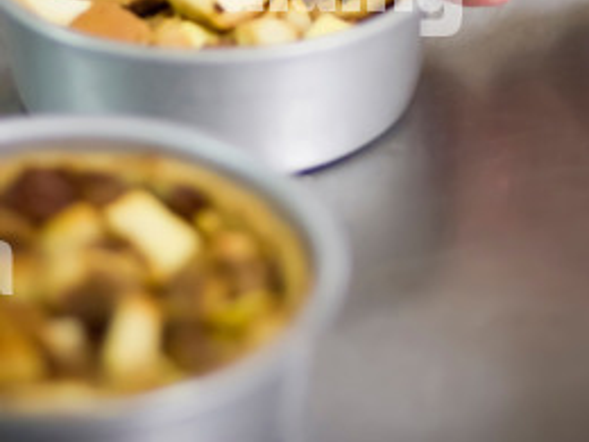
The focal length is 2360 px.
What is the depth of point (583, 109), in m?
0.562
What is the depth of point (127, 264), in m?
0.451
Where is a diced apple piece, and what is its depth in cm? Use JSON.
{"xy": [155, 232], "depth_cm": 46.1}
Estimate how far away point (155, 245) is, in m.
0.458
